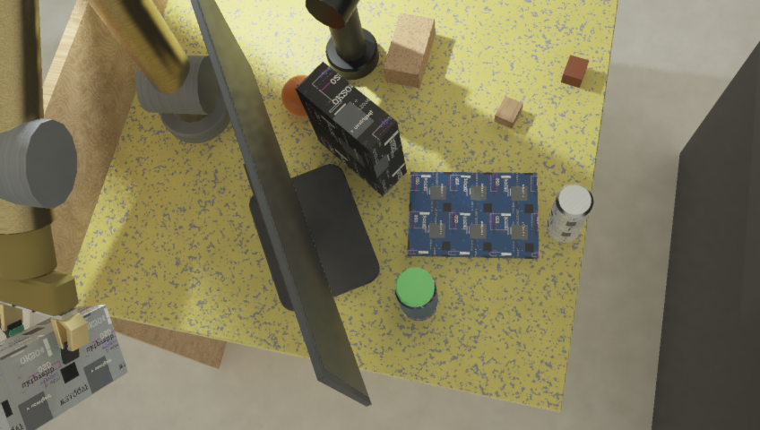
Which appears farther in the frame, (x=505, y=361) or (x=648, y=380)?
(x=648, y=380)

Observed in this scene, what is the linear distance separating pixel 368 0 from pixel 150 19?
1.502 ft

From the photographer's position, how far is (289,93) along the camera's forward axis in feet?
3.984

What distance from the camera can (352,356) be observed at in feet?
3.313

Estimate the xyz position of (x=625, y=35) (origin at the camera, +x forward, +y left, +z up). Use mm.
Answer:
(2182, -742, 544)

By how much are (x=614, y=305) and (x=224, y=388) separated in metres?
1.080

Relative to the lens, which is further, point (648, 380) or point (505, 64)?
point (648, 380)

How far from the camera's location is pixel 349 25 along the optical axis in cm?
115.6

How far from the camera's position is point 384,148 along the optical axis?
1.063 m

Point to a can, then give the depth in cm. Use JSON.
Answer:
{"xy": [569, 212], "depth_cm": 102.1}

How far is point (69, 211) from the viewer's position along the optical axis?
118.3 centimetres

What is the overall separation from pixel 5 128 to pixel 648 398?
163.7cm

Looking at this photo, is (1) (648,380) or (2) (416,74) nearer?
(2) (416,74)

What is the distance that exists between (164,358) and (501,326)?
1223 mm

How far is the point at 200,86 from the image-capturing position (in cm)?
115.5

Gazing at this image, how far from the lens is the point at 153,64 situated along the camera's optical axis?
42.30 inches

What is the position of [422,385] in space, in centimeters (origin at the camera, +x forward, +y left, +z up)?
(191.7, -11.3, -45.4)

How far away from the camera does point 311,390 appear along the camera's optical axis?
1.945 m
